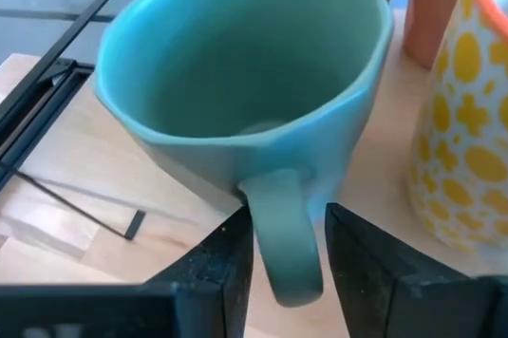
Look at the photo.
How far is the light blue mug at (238, 76) from where the fingertips are? Answer: Approximately 7.7 centimetres.
Report the horizontal and vertical correction that brings the gripper in line with the yellow-patterned mug at (487, 176). Answer: I'd say 5.3 centimetres right and 2.4 centimetres up.
